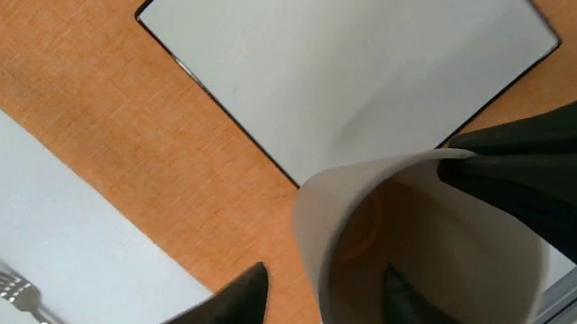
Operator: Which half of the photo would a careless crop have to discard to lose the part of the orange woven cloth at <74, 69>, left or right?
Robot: left
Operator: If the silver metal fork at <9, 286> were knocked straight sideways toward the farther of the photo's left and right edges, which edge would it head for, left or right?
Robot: right
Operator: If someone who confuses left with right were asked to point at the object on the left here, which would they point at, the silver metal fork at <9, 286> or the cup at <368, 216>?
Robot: the cup
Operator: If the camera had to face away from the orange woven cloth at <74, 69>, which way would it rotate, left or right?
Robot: right
